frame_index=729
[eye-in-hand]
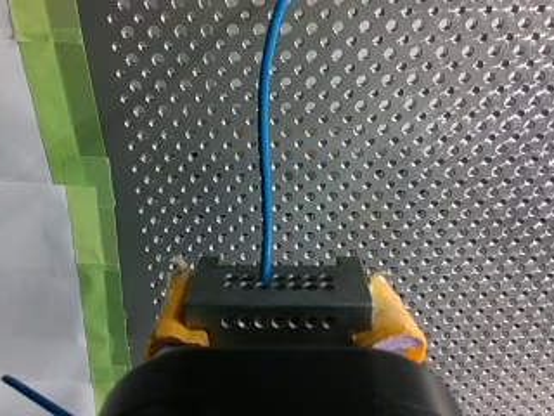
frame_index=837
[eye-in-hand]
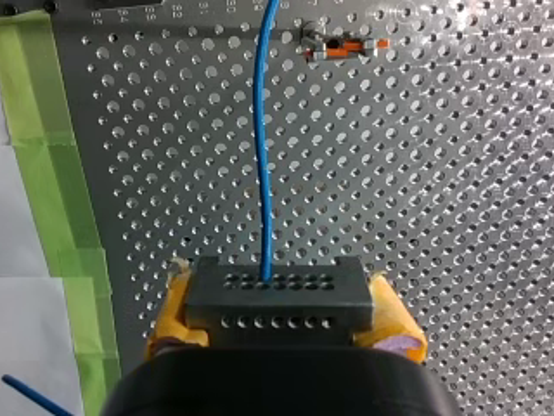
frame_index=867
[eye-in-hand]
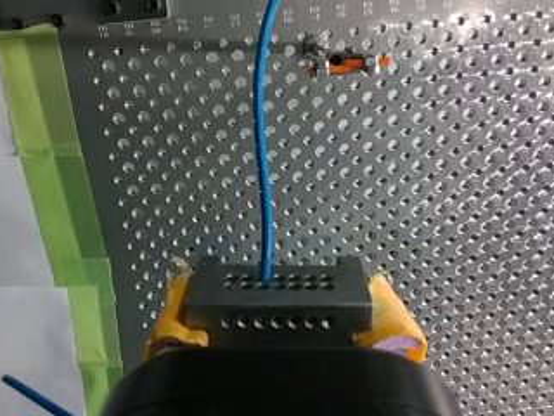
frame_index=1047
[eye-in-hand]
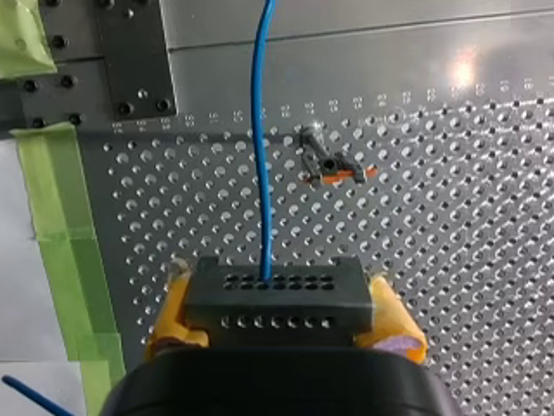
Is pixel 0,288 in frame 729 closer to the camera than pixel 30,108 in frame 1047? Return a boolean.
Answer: False
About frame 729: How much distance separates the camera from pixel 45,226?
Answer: 474 millimetres
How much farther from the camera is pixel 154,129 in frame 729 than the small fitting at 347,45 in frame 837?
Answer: 183 millimetres
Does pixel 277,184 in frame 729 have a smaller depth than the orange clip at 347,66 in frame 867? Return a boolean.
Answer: False
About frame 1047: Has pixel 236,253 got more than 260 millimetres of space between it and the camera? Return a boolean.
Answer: True
